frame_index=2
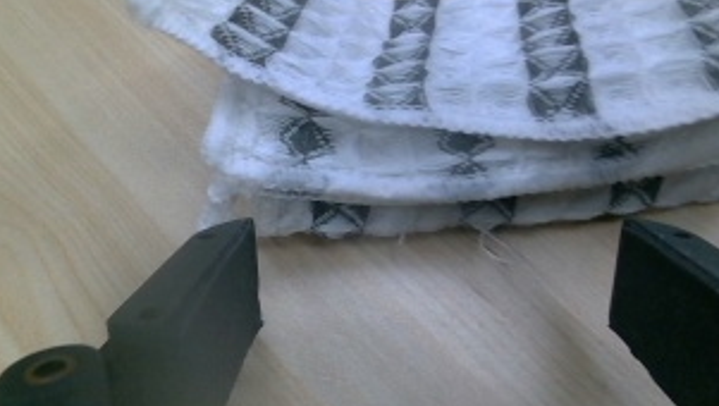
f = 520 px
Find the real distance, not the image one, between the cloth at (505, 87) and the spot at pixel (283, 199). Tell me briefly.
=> Roughly 6 centimetres in a straight line.
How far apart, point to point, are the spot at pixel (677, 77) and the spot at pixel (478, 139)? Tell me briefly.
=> Somewhere around 4 centimetres.
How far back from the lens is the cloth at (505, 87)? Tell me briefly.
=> Somewhere near 11 centimetres.
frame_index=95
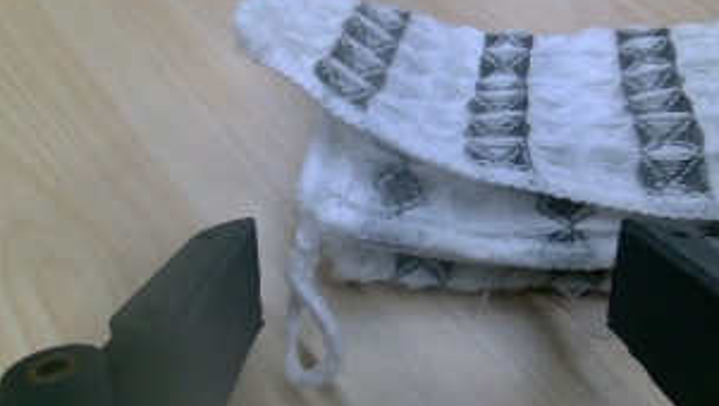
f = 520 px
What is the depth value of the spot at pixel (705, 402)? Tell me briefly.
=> Roughly 7 centimetres from the viewpoint.
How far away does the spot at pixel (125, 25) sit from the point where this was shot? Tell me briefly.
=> Roughly 17 centimetres.
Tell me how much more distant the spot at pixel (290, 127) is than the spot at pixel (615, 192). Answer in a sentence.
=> It's 5 centimetres deeper.
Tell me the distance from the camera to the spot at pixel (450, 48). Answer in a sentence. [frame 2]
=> It's roughly 13 centimetres from the lens.
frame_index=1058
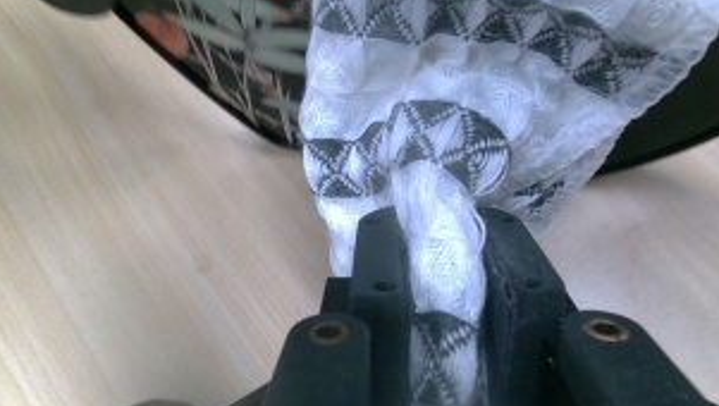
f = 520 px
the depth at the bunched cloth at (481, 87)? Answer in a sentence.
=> I'd say 10 centimetres.
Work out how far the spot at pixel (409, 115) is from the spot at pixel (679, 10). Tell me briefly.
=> approx 5 centimetres
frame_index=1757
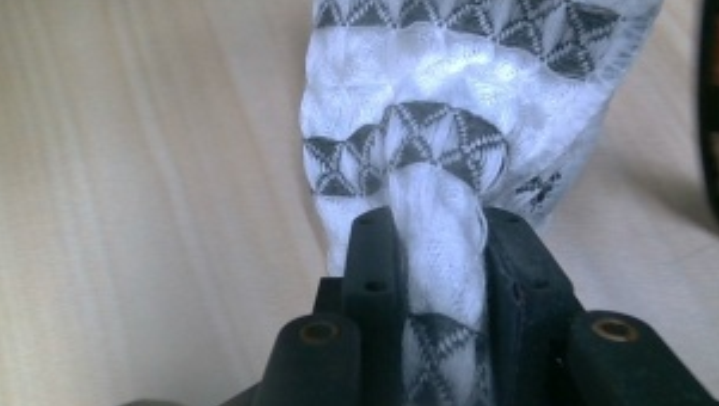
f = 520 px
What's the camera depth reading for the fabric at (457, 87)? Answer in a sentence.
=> I'd estimate 9 centimetres.
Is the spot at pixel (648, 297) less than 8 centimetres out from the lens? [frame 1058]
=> No
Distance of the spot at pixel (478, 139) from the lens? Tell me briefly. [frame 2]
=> Roughly 11 centimetres.
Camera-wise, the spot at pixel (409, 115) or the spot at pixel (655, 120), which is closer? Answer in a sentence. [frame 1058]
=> The nearer one is the spot at pixel (409, 115).
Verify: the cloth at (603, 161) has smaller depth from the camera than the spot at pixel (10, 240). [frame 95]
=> Yes
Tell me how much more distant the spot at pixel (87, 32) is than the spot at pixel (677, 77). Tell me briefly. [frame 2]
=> 7 centimetres.
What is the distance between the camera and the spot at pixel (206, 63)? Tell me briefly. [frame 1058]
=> Roughly 15 centimetres.
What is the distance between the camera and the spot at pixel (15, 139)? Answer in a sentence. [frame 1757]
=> I'd say 15 centimetres.
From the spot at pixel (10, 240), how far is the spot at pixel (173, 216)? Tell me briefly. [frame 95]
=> roughly 4 centimetres
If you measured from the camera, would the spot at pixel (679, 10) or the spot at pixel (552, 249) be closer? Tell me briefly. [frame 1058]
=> Looks like the spot at pixel (679, 10).
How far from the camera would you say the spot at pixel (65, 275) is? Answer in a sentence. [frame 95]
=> The spot at pixel (65, 275) sits about 13 centimetres away.
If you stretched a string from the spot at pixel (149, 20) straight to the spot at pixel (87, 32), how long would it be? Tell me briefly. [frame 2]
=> Roughly 9 centimetres.
